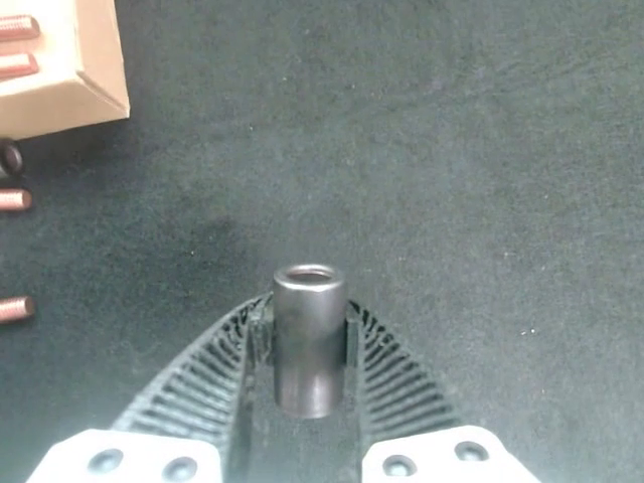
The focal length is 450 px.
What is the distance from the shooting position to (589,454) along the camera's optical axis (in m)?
0.189

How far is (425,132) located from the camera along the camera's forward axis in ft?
0.677

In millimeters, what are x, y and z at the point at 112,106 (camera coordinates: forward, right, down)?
(202, -98, -60)

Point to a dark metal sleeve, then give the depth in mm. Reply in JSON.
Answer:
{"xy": [307, 343], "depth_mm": 117}

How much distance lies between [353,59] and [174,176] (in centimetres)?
9.9

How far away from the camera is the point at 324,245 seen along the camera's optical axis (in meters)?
0.203

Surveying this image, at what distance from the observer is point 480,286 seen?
198 millimetres

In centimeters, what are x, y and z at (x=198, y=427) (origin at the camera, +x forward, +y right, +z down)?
(8.4, -2.5, 3.4)

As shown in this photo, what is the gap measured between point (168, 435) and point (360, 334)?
50 mm

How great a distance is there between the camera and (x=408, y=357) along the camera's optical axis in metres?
0.104

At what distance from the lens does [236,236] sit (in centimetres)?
20.6

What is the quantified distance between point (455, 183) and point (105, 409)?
18.5 cm

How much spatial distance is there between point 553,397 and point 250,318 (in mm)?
144

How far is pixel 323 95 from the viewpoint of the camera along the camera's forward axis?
21.1 centimetres

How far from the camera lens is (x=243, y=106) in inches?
8.36
